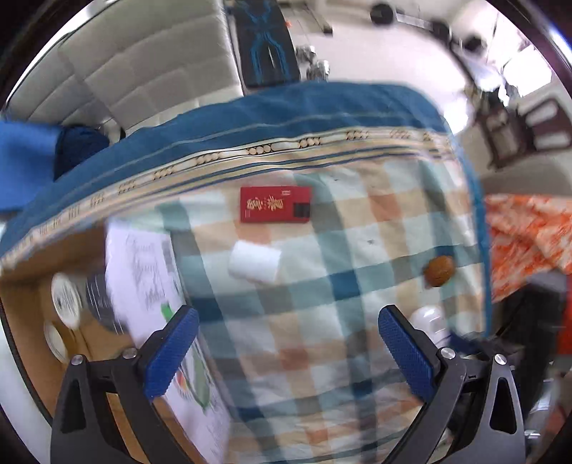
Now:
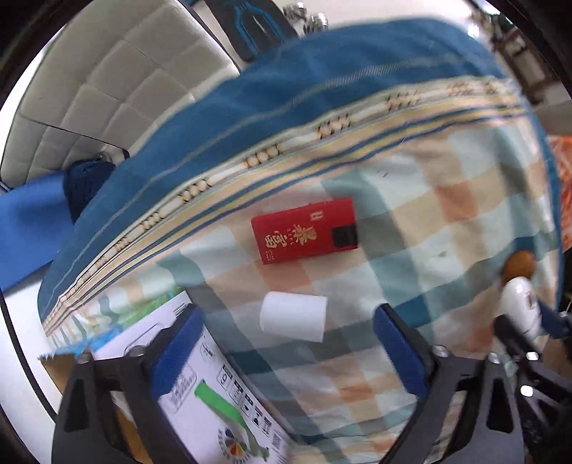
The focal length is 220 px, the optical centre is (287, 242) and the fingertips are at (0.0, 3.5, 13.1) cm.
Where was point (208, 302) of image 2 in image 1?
[187, 247]
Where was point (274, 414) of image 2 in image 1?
[216, 378]
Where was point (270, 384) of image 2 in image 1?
[218, 336]
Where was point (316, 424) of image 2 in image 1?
[254, 393]
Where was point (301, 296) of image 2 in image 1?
[262, 246]
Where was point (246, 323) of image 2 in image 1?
[213, 269]
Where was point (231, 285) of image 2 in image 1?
[210, 234]
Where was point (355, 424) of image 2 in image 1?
[290, 400]
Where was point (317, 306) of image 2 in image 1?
[273, 256]
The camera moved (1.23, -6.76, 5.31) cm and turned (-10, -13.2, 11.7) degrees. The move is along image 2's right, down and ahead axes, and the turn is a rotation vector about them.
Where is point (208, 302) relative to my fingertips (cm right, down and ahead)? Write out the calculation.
Match in image 1: (187, 247)
Lens distortion: small
Without the rotation = (187, 247) rotated by (10, 13.2, -11.7) degrees = (242, 223)
Disparity in y = 223 - 302 = -79 px
Pixels from centre = 223 - 242 = -19 px
Depth = (focal length × move down - pixels from centre × move ahead) / disparity = (220 × (-6.76) - (-19) × 5.31) / (-79) = (-1487.2 - (-100.89)) / (-79) = -1386.31 / (-79) = 17.5 cm
Right of the camera ≈ -6.7 cm
Down from the camera ≈ 5.1 cm
Offset = (right, down, depth) - fingertips = (-6.7, 5.1, 17.5) - (0.0, 3.5, 13.1) = (-6.7, 1.6, 4.4) cm
Would the fingertips close on that exact spot? no
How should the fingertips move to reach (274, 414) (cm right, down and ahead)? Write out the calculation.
Match in image 1: (216, 378)
Lens distortion: too large to triangulate
Depth by eye ≈ 18.6 cm
Right of the camera ≈ -1.4 cm
Down from the camera ≈ 18.8 cm
Offset = (right, down, depth) - fingertips = (-1.4, 18.8, 18.6) - (0.0, 3.5, 13.1) = (-1.4, 15.3, 5.5) cm
Would the fingertips close on that exact spot? no
